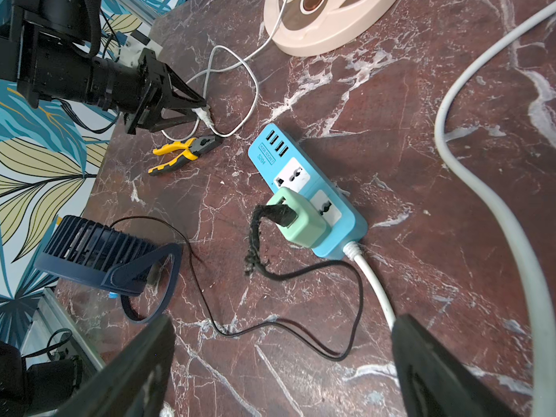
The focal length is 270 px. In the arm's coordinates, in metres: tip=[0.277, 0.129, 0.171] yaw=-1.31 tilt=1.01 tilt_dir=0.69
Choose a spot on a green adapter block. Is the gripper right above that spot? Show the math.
Green adapter block: pixel (307, 231)
Where the gripper would land: (392, 314)
Offset right in the image ≈ -0.040 m
Offset up in the image ≈ 0.056 m
Image right, in the arm's axes = (cos(yaw), sin(yaw)) = (cos(-1.31), sin(-1.31)) = (0.258, -0.966)
Image up, in the arm's axes = (-sin(yaw), cos(yaw)) = (0.966, 0.258)
Move = offset right · image right + offset up · image up = -0.040 · (0.258, -0.966) + 0.056 · (0.966, 0.258) = (0.044, 0.053) m
Target = tip + move = (0.277, 0.129) + (0.044, 0.053) = (0.321, 0.182) m
Length of the move = √(0.044² + 0.053²) = 0.069 m
Lined up (within 0.02 m)? 0.069 ≥ 0.02, so no
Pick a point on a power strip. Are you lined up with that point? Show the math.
Power strip: pixel (286, 168)
Where the gripper would land: (392, 314)
Offset right in the image ≈ -0.081 m
Offset up in the image ≈ 0.131 m
Image right, in the arm's axes = (cos(yaw), sin(yaw)) = (cos(-1.31), sin(-1.31)) = (0.258, -0.966)
Image up, in the arm's axes = (-sin(yaw), cos(yaw)) = (0.966, 0.258)
Move = offset right · image right + offset up · image up = -0.081 · (0.258, -0.966) + 0.131 · (0.966, 0.258) = (0.106, 0.112) m
Target = tip + move = (0.277, 0.129) + (0.106, 0.112) = (0.383, 0.241) m
Length of the move = √(0.106² + 0.112²) = 0.154 m
Lined up (within 0.02 m)? 0.154 ≥ 0.02, so no
